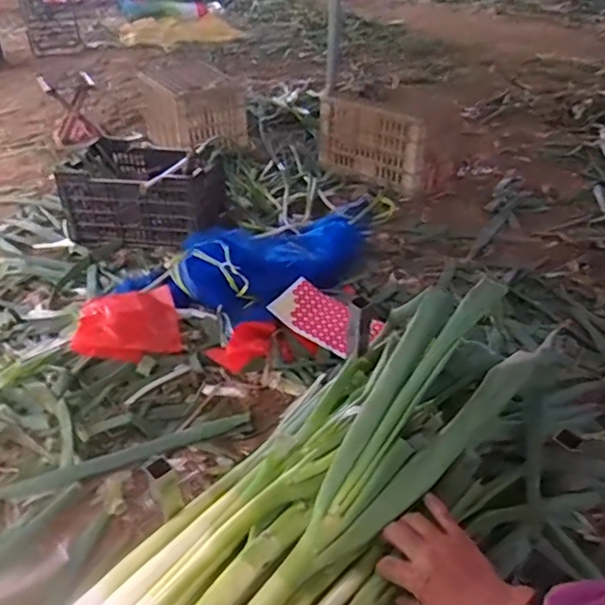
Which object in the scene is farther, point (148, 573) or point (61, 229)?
point (61, 229)

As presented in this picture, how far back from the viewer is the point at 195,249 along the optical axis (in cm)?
155.6

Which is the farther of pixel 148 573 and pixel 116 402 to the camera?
pixel 116 402

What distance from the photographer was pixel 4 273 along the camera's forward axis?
69.86 inches

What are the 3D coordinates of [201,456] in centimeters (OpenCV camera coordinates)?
(-21.2, 32.2, 121.3)

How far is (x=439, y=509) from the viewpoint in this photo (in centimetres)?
57.2

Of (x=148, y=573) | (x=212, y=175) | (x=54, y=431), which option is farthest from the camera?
(x=212, y=175)

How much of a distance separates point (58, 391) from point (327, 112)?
5.213 ft

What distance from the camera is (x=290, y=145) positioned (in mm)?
2630

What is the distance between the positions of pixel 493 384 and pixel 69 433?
2.963ft

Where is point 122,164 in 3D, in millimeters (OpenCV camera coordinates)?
(-620, -476, 2045)

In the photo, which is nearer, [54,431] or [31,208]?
[54,431]

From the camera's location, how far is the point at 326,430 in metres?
0.668

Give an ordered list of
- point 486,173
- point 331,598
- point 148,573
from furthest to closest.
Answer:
point 486,173 → point 148,573 → point 331,598

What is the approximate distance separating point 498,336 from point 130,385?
0.908m

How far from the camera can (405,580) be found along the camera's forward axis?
1.739ft

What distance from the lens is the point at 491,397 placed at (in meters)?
0.670

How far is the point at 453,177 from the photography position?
2.482 meters

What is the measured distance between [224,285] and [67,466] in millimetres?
602

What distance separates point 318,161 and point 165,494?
6.430 feet

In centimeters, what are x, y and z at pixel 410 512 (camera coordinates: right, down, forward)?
(10.8, 21.0, 57.0)

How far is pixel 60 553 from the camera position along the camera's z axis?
1.019 metres

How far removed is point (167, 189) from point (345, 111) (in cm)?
90.0
